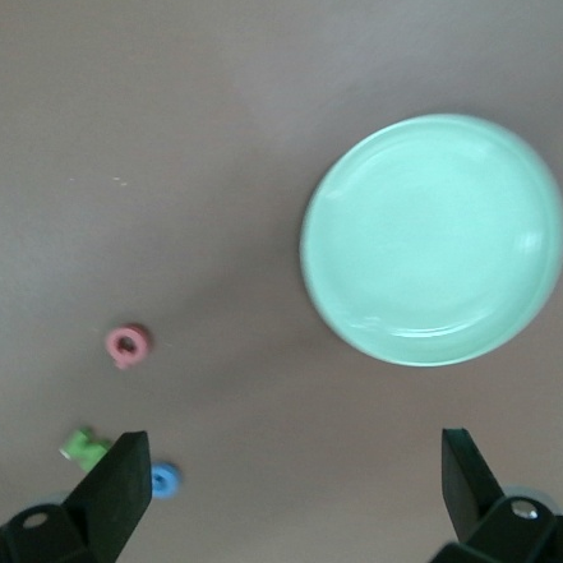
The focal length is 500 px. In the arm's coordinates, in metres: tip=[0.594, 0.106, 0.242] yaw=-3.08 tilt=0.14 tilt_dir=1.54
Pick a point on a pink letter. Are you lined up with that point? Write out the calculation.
Pink letter: at (128, 345)
Going straight down, the gripper lands at: (315, 263)
Error right in the image ≈ -0.164 m
Error up in the image ≈ -0.079 m
Image right, in the arm's axes = (cos(yaw), sin(yaw)) = (cos(-3.08), sin(-3.08)) = (-0.998, -0.062)
Image up, in the arm's axes = (-sin(yaw), cos(yaw)) = (0.062, -0.998)
Move = error right * image right + error up * image up = -0.164 * (-0.998, -0.062) + (-0.079) * (0.062, -0.998) = (0.159, 0.089) m
Goal = tip + move = (0.594, 0.106) + (0.159, 0.089) = (0.753, 0.195) m
Distance to move = sqrt(0.159^2 + 0.089^2) = 0.182 m
Lined up (within 0.02 m)? 0.182 >= 0.02, so no
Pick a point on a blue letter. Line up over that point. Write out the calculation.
Blue letter: at (164, 479)
Going straight down, the gripper lands at: (315, 263)
Error right in the image ≈ -0.145 m
Error up in the image ≈ -0.212 m
Image right, in the arm's axes = (cos(yaw), sin(yaw)) = (cos(-3.08), sin(-3.08)) = (-0.998, -0.062)
Image up, in the arm's axes = (-sin(yaw), cos(yaw)) = (0.062, -0.998)
Move = error right * image right + error up * image up = -0.145 * (-0.998, -0.062) + (-0.212) * (0.062, -0.998) = (0.132, 0.221) m
Goal = tip + move = (0.594, 0.106) + (0.132, 0.221) = (0.726, 0.327) m
Distance to move = sqrt(0.132^2 + 0.221^2) = 0.257 m
Lined up before the move (within 0.02 m)? 0.257 >= 0.02, so no
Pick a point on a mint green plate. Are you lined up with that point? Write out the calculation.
Mint green plate: at (434, 239)
Going straight down, the gripper lands at: (315, 263)
Error right in the image ≈ 0.096 m
Error up in the image ≈ 0.013 m
Image right, in the arm's axes = (cos(yaw), sin(yaw)) = (cos(-3.08), sin(-3.08)) = (-0.998, -0.062)
Image up, in the arm's axes = (-sin(yaw), cos(yaw)) = (0.062, -0.998)
Move = error right * image right + error up * image up = 0.096 * (-0.998, -0.062) + 0.013 * (0.062, -0.998) = (-0.095, -0.019) m
Goal = tip + move = (0.594, 0.106) + (-0.095, -0.019) = (0.499, 0.087) m
Distance to move = sqrt((-0.095)^2 + (-0.019)^2) = 0.097 m
Lined up (within 0.02 m)? 0.097 >= 0.02, so no
